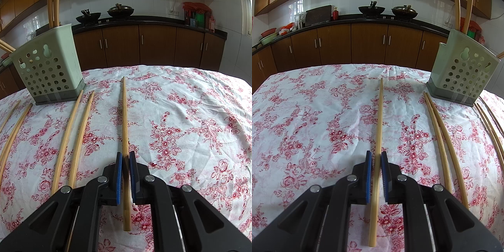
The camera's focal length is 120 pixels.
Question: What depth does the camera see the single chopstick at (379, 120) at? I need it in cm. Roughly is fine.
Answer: about 16 centimeters

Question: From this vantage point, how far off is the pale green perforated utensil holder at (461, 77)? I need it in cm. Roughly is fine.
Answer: about 17 centimeters

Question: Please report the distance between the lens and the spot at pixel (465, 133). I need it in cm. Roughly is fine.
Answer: about 17 centimeters

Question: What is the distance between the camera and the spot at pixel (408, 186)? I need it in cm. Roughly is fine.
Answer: about 7 centimeters

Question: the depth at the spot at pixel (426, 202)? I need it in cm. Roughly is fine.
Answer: about 6 centimeters

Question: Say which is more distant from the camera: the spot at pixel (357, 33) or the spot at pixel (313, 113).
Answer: the spot at pixel (357, 33)

